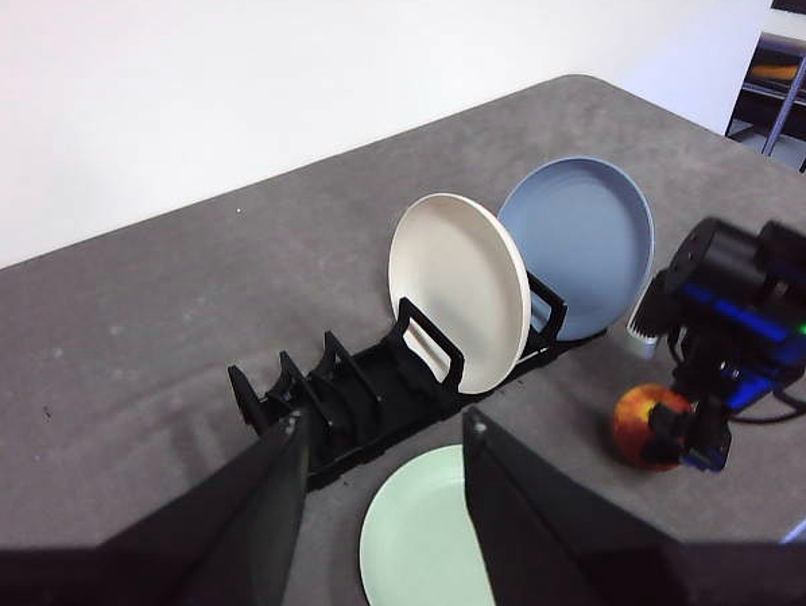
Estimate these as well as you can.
The sideways and vertical offset from the gripper's axis to the green plate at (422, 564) is 1.2 in to the right and 12.4 in down.
Measured along the approach axis, the fingertips are short of the green plate by 11.6 in.
